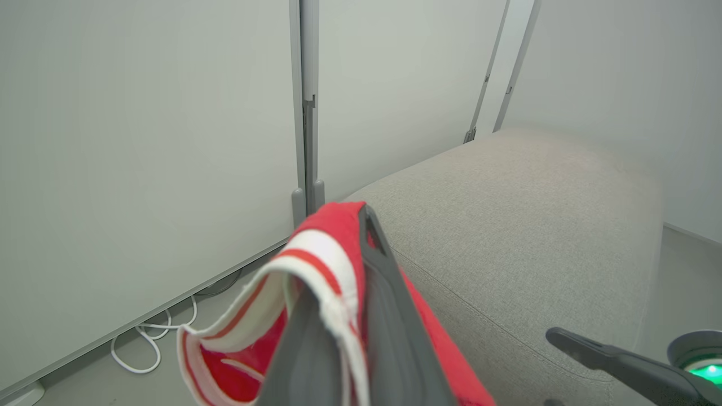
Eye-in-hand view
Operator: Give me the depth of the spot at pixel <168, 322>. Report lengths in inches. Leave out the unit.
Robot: 26.6
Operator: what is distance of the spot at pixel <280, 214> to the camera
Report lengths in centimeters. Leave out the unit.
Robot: 79.7
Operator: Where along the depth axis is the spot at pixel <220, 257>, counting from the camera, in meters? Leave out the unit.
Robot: 0.709
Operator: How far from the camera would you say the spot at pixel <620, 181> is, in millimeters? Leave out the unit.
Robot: 715
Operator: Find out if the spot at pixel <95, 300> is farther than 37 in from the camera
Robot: No.
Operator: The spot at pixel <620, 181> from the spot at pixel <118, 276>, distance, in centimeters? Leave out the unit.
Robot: 121.5
